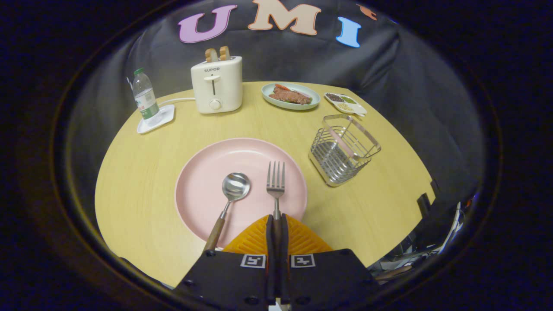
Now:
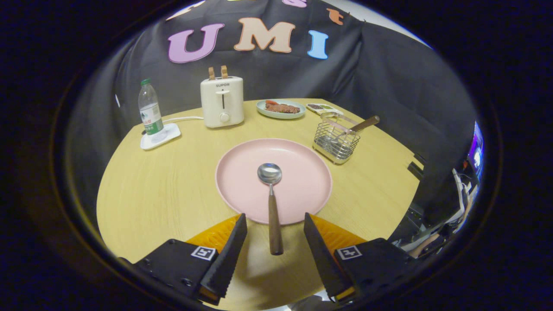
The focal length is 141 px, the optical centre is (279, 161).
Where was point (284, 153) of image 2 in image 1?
[261, 162]
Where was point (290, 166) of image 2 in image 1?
[263, 180]
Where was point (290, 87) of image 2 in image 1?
[315, 71]
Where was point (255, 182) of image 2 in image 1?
[219, 194]
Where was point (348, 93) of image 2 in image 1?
[379, 89]
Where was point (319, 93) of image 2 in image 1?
[346, 82]
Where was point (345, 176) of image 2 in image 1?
[333, 203]
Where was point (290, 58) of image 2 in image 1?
[316, 41]
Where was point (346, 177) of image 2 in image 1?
[332, 204]
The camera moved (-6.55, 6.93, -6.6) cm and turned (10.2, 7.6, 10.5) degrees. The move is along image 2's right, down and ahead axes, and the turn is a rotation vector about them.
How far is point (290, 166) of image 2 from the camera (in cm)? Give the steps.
In image 1: (263, 180)
Lens distortion: small
Without the rotation = (263, 180) rotated by (-10.2, -7.6, -10.5) degrees = (249, 212)
Shift in y = 212 − 166 = 46 px
Pixels from centre = 212 − 161 = 51 px
Depth = (focal length × move down − pixels from centre × move ahead) / shift = (141 × 6.93 − 51 × (-6.6)) / 46 = (977.13 − (-336.6)) / 46 = 1313.73 / 46 = 28.6 cm
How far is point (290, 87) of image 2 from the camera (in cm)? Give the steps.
In image 1: (315, 71)
Lens distortion: too large to triangulate
Estimated depth ≈ 77.1 cm
